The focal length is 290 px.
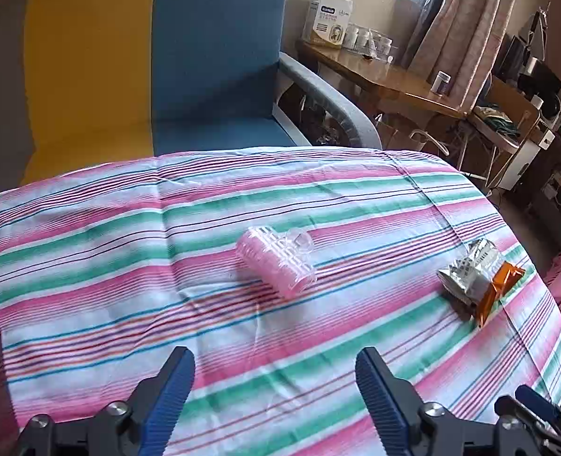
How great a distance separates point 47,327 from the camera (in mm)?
166

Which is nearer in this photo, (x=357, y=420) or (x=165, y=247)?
(x=357, y=420)

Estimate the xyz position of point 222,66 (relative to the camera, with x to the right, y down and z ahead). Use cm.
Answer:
(-15.5, -45.8, 71.1)

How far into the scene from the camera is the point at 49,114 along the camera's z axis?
0.562 m

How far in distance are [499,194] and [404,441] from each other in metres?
2.217

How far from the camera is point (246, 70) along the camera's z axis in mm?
743

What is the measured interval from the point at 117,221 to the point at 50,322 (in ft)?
0.380

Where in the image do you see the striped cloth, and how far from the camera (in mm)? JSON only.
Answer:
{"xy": [234, 321], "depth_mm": 212}

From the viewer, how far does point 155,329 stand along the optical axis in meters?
0.193

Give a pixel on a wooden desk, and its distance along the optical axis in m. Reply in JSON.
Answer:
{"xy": [384, 76], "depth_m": 0.818}

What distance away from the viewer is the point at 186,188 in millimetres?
298

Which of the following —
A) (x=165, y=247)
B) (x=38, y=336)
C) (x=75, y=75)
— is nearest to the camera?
(x=38, y=336)

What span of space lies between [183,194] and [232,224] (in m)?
0.065

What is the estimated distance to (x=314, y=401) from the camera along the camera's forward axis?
0.591 feet

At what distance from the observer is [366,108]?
774mm

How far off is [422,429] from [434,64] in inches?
59.78

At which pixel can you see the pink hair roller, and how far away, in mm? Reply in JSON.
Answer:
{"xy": [276, 261], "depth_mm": 226}

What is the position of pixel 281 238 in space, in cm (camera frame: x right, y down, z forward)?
(0.1, 0.9, 24.6)

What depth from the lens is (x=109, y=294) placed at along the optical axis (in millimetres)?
201

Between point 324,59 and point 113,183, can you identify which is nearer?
point 113,183
